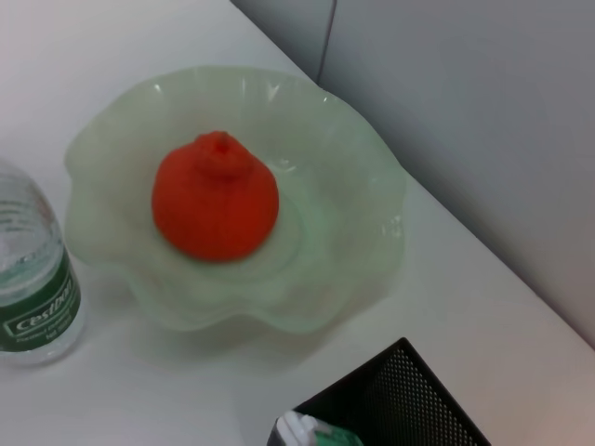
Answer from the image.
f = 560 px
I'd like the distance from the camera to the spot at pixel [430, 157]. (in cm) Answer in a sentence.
The camera is separated from the spot at pixel [430, 157] by 47.2 cm.
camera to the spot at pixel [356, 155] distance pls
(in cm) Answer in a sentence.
From where the picture was taken, the spot at pixel [356, 155] is about 40.6 cm away.
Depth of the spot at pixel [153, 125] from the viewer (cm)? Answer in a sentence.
Looking through the camera, the spot at pixel [153, 125] is about 39.6 cm away.
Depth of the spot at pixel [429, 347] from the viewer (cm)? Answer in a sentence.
The spot at pixel [429, 347] lies at roughly 37.5 cm from the camera.
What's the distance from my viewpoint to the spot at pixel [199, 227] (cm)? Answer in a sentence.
The depth of the spot at pixel [199, 227] is 35.1 cm.
